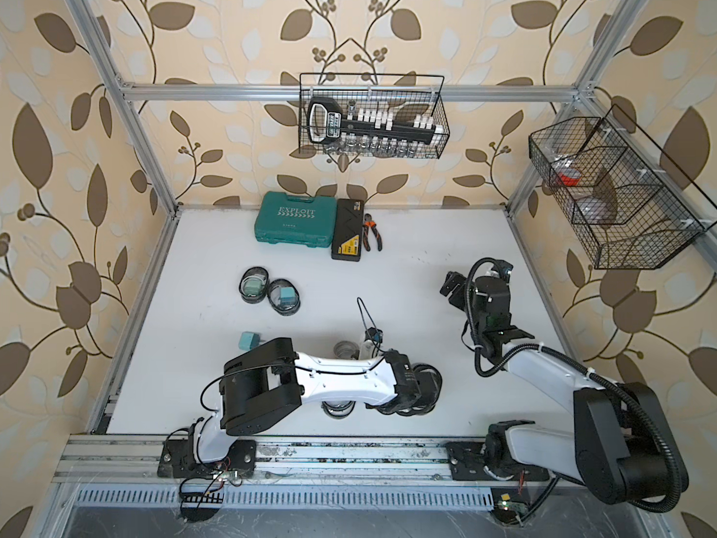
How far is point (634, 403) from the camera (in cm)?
42.4
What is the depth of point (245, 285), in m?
1.02
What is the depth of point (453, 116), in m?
1.00
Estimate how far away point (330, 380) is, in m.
0.50
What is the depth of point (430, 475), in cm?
74.9
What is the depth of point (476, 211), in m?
1.22
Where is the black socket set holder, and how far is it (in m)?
(327, 120), 0.856 m
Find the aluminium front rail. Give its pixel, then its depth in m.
(275, 456), 0.766 m
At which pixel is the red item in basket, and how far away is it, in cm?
(570, 177), 82.2 cm
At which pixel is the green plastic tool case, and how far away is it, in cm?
(281, 218), 114.2 cm
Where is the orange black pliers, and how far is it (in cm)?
(369, 225), 116.9 cm
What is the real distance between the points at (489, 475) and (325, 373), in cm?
50.4
